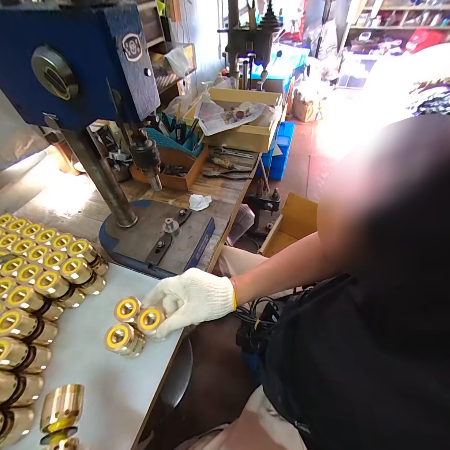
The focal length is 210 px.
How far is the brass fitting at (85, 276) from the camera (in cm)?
42.3
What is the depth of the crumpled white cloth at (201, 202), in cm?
60.0
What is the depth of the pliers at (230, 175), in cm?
68.3
